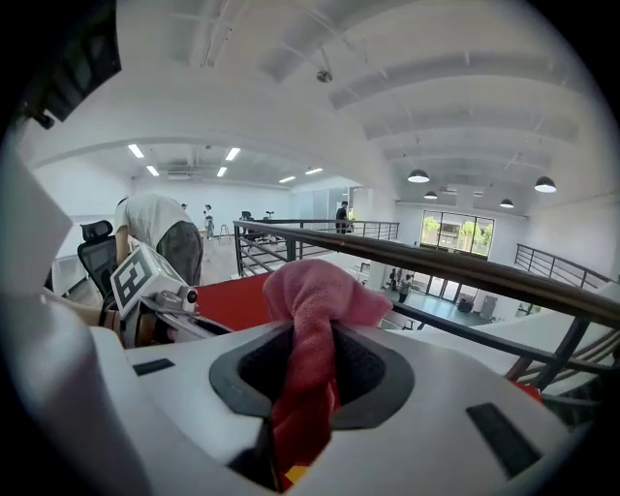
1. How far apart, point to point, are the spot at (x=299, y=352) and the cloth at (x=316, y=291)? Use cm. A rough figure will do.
about 4 cm
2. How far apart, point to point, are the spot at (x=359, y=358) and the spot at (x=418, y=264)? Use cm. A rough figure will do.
about 46 cm
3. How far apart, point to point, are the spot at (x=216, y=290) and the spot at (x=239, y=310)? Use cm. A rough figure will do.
about 20 cm
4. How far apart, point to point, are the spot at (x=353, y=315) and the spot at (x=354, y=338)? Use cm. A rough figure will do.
about 3 cm
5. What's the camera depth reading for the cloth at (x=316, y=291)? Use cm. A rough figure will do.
about 10 cm
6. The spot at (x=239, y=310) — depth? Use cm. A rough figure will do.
about 48 cm
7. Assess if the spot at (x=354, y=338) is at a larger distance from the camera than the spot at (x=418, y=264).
no
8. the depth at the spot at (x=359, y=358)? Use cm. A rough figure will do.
about 7 cm
